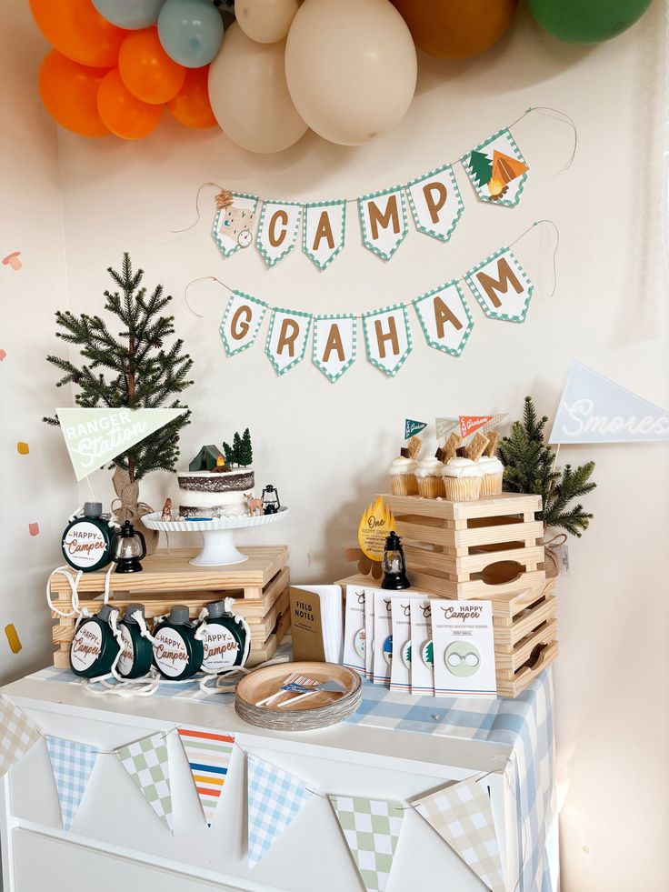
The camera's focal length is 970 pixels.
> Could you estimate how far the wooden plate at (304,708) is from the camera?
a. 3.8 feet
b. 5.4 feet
b
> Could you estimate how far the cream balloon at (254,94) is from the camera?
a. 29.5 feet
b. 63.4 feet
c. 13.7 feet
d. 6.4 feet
d
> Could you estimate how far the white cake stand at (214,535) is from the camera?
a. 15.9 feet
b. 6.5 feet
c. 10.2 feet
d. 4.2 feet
b
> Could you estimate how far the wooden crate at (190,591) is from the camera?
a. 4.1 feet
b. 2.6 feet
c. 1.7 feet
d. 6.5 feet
d
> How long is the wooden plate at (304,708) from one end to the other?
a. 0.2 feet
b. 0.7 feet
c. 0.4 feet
b
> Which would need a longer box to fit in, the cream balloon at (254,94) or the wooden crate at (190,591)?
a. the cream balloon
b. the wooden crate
b
